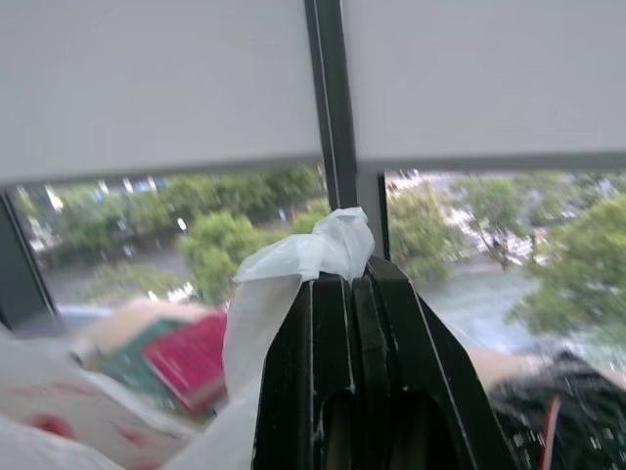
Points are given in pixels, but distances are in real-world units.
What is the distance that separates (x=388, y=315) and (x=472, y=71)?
619 millimetres

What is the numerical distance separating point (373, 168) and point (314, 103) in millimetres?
157

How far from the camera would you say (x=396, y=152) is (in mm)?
671

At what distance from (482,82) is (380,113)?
162 mm

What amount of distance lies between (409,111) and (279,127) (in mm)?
239

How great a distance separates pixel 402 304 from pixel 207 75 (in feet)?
2.533

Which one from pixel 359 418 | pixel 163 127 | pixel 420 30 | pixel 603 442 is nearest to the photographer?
pixel 359 418

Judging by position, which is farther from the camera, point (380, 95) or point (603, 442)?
point (380, 95)

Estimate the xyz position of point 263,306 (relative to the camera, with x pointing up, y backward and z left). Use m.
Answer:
(-0.020, -0.107, 0.012)

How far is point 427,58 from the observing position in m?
0.596

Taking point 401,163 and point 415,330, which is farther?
point 401,163

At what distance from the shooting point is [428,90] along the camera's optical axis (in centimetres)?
61.4

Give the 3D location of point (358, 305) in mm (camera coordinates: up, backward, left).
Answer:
(-13, -74, -10)

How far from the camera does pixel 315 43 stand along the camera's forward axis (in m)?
0.632

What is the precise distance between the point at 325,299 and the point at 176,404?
17.65 inches

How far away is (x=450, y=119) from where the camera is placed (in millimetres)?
617

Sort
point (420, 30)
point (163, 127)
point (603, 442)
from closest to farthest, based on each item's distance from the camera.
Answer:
1. point (603, 442)
2. point (420, 30)
3. point (163, 127)

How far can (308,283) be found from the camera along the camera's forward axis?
8.0cm

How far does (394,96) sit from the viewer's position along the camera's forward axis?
25.12 inches

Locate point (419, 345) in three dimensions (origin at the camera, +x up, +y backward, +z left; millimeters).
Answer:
(-18, -64, -19)

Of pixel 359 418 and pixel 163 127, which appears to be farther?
pixel 163 127

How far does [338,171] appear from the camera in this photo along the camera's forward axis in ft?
2.282

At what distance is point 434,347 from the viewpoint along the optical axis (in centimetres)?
6.4
